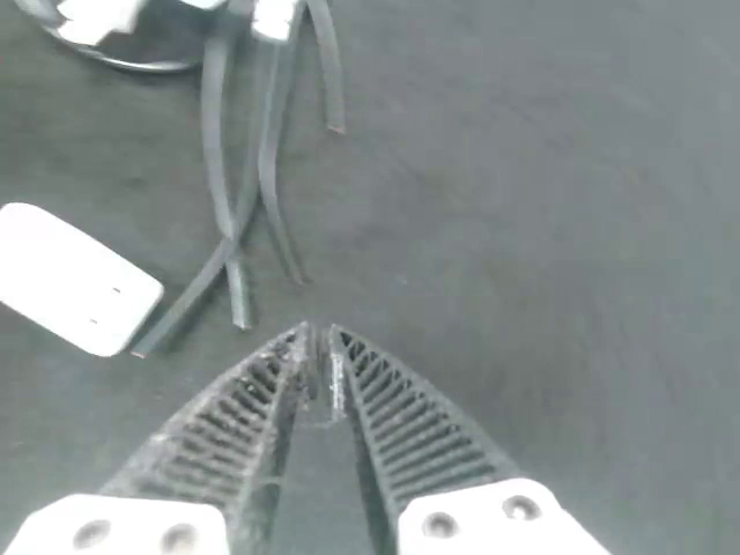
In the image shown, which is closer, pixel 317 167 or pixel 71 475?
pixel 71 475

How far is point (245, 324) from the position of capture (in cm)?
19.6

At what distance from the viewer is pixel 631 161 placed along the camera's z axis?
25.6 cm

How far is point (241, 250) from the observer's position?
19.8cm

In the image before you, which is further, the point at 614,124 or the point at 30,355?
the point at 614,124

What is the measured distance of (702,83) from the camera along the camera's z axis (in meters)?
0.27

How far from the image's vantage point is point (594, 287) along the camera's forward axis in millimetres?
243

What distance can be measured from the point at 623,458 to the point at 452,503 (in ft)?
0.66

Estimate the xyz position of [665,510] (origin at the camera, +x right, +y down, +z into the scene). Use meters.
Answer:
(0.140, 0.112, 0.244)

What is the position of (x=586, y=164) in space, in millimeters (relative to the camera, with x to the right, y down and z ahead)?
(105, -49, 248)

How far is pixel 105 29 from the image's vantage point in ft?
0.61

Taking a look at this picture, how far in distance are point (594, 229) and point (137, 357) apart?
20.3cm

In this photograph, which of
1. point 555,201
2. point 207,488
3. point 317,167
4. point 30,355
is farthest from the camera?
point 555,201

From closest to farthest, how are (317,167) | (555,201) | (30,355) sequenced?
(30,355) → (317,167) → (555,201)

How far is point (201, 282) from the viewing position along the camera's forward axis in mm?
193

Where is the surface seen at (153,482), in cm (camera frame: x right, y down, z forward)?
(-3.2, 3.3, 8.1)

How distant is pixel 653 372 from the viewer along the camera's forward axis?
249 millimetres

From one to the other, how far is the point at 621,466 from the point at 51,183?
260 millimetres

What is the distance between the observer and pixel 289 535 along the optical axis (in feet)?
0.64

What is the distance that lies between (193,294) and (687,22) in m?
0.28

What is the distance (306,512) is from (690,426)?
0.19 m

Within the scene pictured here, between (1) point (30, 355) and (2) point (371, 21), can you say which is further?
(2) point (371, 21)

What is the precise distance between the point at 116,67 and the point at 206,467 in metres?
0.16
